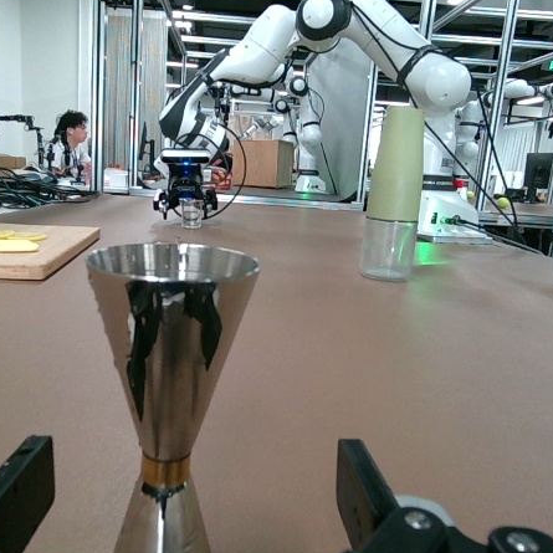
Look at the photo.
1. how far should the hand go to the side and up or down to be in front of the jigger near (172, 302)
Left: 0.1in, up: 2.3in
